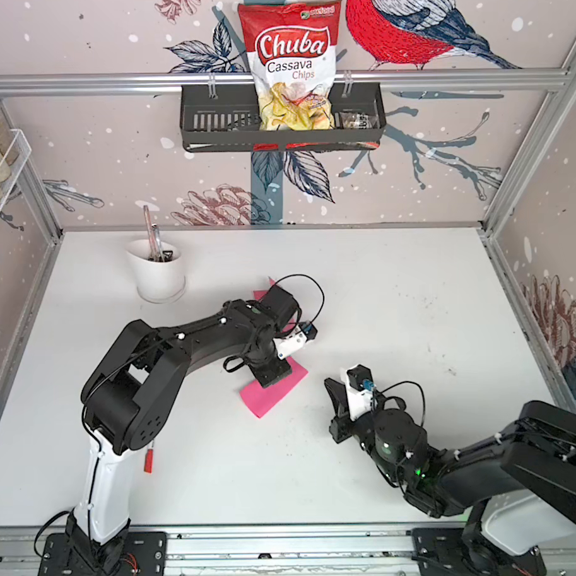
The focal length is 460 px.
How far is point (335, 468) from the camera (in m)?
0.845
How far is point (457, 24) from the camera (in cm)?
90.0
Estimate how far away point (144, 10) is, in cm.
87.1
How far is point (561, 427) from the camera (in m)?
0.495
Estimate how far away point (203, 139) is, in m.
0.928
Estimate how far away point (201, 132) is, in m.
0.946
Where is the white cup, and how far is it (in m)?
(158, 281), 1.015 m
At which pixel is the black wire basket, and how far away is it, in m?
(211, 114), 0.964 m
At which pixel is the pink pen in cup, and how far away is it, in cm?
(152, 236), 105.8 cm
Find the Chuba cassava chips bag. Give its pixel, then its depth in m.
(291, 45), 0.812 m
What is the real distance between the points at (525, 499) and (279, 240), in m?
0.805
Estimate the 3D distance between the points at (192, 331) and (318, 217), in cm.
73.9
